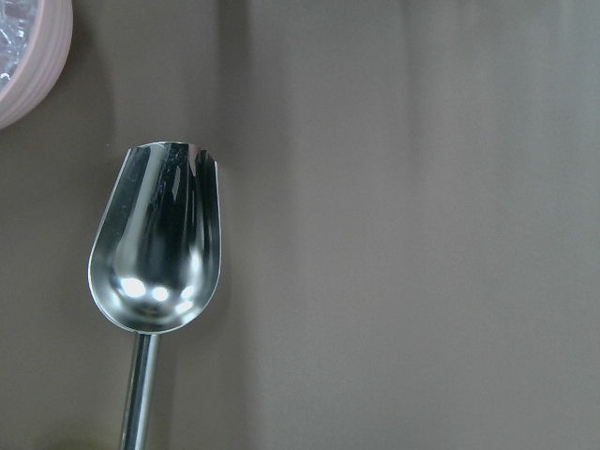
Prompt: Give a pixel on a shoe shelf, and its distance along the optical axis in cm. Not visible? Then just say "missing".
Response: missing

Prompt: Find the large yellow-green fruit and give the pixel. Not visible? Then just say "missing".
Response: missing

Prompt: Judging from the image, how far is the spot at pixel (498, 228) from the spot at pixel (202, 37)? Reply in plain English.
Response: Around 28.3 cm.

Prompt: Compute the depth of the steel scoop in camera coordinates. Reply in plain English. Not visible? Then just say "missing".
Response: Depth: 32.8 cm.

